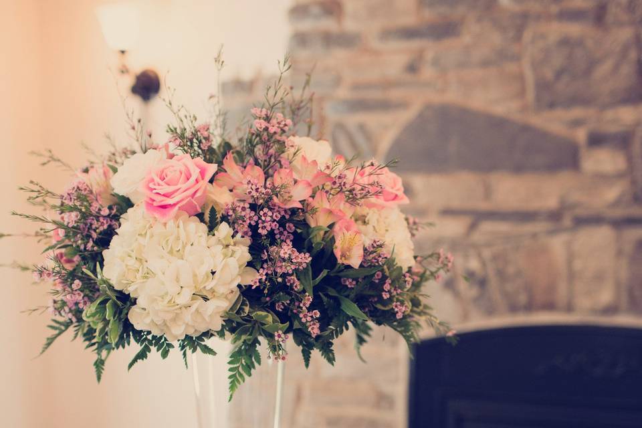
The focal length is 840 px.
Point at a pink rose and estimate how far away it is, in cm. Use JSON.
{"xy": [176, 186], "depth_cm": 98.5}
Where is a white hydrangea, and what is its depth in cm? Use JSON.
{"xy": [176, 271], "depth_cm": 97.6}
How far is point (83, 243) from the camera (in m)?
1.051
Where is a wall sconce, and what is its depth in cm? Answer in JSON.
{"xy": [124, 42], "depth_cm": 196.9}
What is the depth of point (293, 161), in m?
1.078
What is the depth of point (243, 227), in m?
1.006
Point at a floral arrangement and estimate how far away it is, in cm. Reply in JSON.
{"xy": [231, 244], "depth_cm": 100.3}
